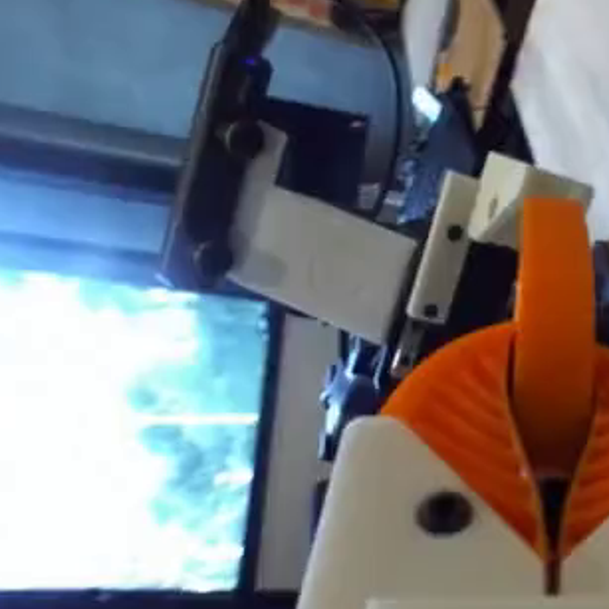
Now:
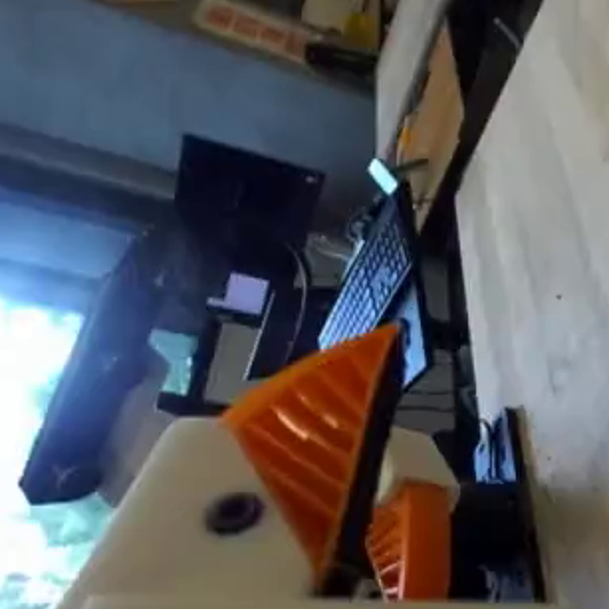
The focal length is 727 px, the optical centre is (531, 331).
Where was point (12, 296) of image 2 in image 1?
[89, 278]
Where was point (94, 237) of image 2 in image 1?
[148, 213]
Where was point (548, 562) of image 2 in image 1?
out of view
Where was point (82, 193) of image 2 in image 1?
[136, 177]
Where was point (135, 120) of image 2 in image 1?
[177, 98]
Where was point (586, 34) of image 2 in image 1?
out of view
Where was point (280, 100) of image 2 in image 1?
[312, 60]
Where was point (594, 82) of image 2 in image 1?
out of view
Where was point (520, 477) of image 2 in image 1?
out of view
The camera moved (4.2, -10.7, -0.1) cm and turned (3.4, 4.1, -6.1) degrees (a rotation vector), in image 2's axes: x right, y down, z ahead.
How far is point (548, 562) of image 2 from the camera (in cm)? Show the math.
In image 1: out of view, so can't triangulate
Estimated depth ≈ 52.4 cm
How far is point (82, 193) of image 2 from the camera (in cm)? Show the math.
In image 1: (136, 177)
Lens distortion: small
Without the rotation = (136, 177) rotated by (-3.4, -4.1, 6.1) degrees = (89, 171)
Disparity in y = 171 − 193 = -22 px
Pixels from centre = 171 − 331 = -160 px
Depth = (focal length × move down − pixels from centre × move ahead) / disparity = (727 × (-10.7) − (-160) × (-0.1)) / (-22) = (-7778.9 − 16) / (-22) = -7794.9 / (-22) = 354.3 cm
